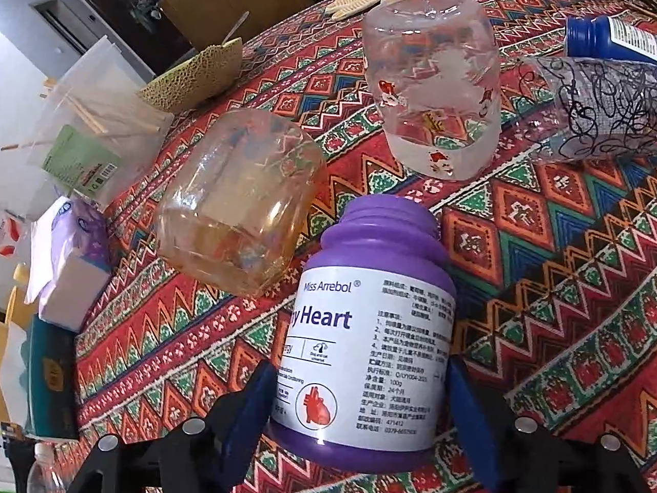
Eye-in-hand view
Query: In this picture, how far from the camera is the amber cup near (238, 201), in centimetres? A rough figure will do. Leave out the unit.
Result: 13
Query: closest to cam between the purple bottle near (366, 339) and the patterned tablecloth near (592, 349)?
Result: purple bottle
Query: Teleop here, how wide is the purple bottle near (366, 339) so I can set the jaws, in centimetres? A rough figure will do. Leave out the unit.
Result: 6
